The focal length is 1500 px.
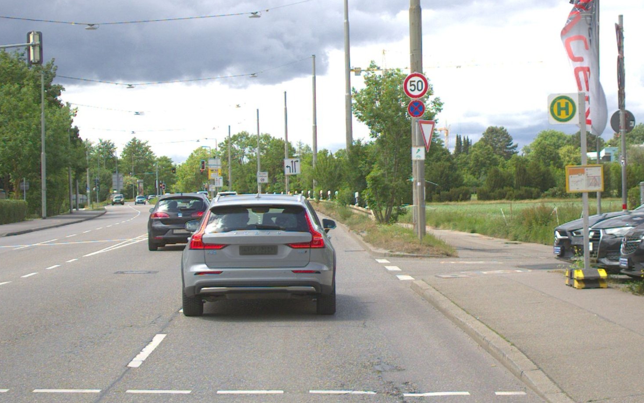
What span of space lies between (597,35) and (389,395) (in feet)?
45.8

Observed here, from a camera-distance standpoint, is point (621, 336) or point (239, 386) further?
point (621, 336)

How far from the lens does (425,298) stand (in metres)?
21.6

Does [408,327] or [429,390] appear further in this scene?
[408,327]

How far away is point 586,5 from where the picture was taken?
24.2 metres

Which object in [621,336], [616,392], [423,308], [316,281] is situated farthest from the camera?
[423,308]

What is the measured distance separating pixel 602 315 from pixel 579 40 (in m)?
8.98

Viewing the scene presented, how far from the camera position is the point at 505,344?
46.7 feet

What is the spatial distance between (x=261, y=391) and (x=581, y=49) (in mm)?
13761

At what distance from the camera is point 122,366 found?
43.6 feet

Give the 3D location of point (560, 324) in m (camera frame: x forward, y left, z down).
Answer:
(15.47, -2.45, 1.26)

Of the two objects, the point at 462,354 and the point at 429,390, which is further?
the point at 462,354

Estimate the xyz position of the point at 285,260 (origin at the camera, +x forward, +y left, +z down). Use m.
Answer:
(16.90, 0.41, 0.66)

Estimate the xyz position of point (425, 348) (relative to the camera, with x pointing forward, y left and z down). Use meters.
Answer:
(15.07, -1.04, 1.46)

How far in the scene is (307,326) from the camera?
57.1ft

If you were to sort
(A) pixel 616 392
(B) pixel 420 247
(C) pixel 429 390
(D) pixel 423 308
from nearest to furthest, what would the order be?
(A) pixel 616 392
(C) pixel 429 390
(D) pixel 423 308
(B) pixel 420 247

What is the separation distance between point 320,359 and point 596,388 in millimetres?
3312

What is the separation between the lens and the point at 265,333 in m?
16.4

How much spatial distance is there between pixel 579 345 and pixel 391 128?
33081mm

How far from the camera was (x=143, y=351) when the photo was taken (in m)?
14.6

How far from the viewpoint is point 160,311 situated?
19618 millimetres

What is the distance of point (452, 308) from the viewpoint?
61.4 ft

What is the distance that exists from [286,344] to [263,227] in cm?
197
